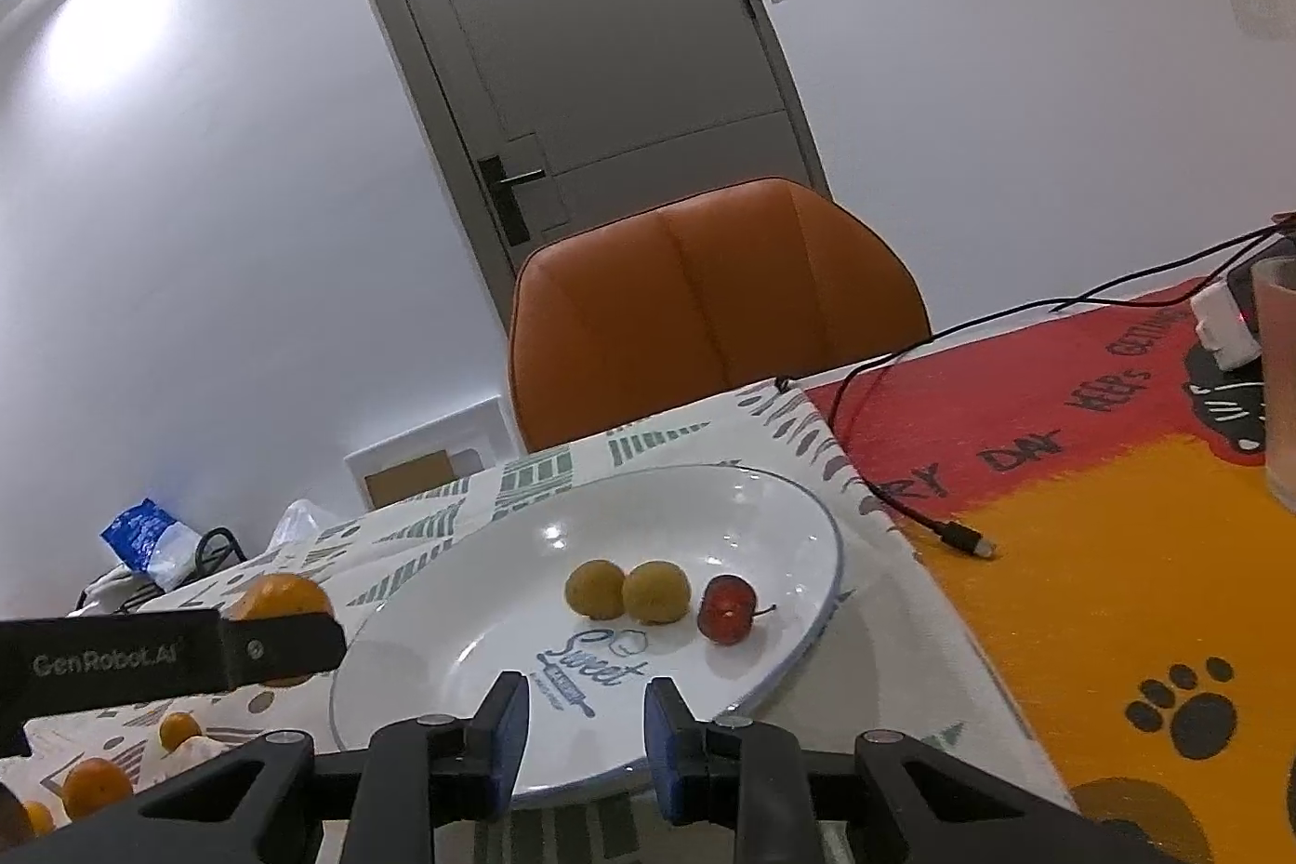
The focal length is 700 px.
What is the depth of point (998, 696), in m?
0.170
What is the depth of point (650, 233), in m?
0.780
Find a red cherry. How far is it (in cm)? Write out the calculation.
Pixel: (727, 609)
Opposite edges: (705, 636), (749, 584)
Span in pixels = sqrt((749 - 705)^2 + (636 - 584)^2) = 68 px
Real span ≈ 2.6 cm
Distance from the camera = focal length * real span / span in pixels = 700 * 2.6 / 68 = 26.8 cm
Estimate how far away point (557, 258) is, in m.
0.765
